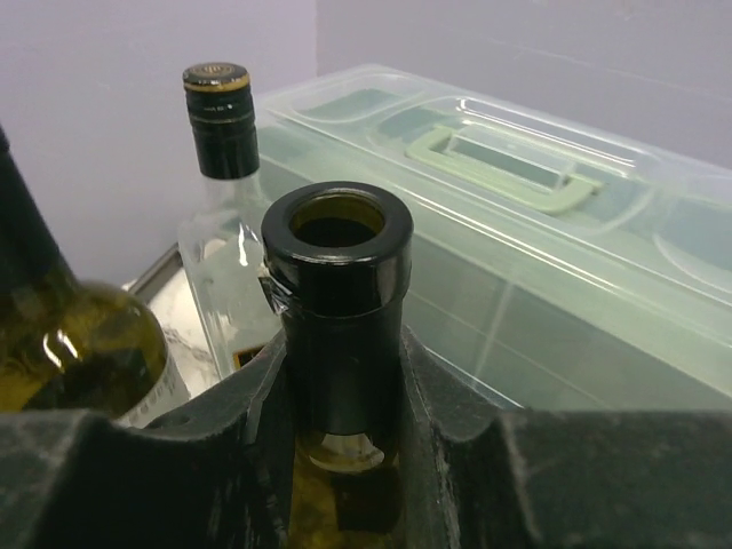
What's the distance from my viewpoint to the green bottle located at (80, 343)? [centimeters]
16.5 centimeters
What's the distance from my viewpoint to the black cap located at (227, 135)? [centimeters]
19.8 centimeters
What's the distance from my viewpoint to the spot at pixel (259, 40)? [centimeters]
51.7 centimeters
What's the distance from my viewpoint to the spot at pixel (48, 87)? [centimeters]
38.6 centimeters
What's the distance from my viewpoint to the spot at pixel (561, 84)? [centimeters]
40.5 centimeters
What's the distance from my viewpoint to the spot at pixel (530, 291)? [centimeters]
22.5 centimeters
